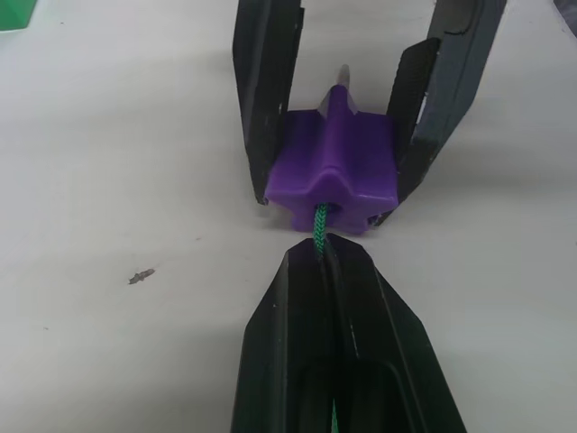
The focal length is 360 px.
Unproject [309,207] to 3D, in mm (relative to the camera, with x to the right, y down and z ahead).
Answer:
(5, -2, 94)

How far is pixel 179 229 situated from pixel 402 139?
73mm

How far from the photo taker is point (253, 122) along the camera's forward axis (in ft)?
0.296

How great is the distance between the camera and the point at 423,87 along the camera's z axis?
0.081m

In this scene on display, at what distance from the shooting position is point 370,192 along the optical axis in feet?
0.278

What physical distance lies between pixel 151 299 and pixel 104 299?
0.015 meters

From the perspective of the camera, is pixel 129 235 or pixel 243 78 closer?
pixel 243 78

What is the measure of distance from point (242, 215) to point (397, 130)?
2.14 inches

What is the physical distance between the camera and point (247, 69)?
0.284ft

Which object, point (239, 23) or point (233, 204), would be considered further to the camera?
point (233, 204)

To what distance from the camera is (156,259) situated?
11.2 cm

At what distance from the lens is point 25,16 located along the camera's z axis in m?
0.183

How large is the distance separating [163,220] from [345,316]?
0.252 ft

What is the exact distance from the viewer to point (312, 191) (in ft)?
0.288

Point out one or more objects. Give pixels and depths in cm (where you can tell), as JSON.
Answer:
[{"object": "green lace", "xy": [318, 222]}, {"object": "purple block", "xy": [331, 170], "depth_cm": 8.2}]

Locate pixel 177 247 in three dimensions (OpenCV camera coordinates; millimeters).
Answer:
(-36, 10, 113)

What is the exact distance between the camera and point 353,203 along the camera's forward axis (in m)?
0.088
